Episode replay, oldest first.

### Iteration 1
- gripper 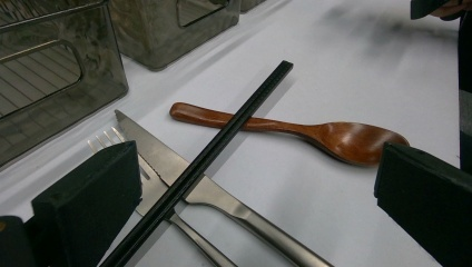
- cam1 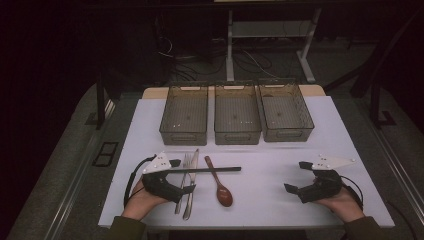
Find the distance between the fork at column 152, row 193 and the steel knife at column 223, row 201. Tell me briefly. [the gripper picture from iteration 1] They're about 5 cm apart.
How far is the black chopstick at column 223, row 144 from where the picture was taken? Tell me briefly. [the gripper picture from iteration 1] I'd say 18 cm.

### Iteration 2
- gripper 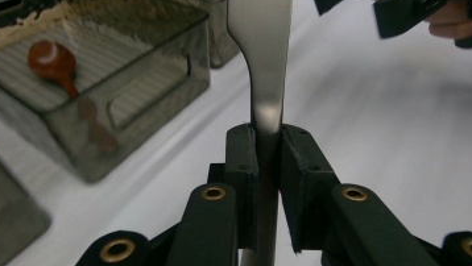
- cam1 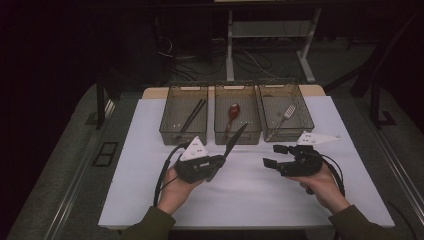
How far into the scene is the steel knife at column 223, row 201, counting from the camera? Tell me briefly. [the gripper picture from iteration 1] The depth is 15 cm.
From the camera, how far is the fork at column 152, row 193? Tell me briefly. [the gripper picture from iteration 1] It's 15 cm away.
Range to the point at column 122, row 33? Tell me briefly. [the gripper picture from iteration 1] I'd estimate 22 cm.
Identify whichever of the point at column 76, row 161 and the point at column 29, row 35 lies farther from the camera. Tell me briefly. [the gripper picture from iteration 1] The point at column 76, row 161 is the more distant one.
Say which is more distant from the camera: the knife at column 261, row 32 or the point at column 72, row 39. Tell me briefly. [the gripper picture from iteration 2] The point at column 72, row 39, by depth.
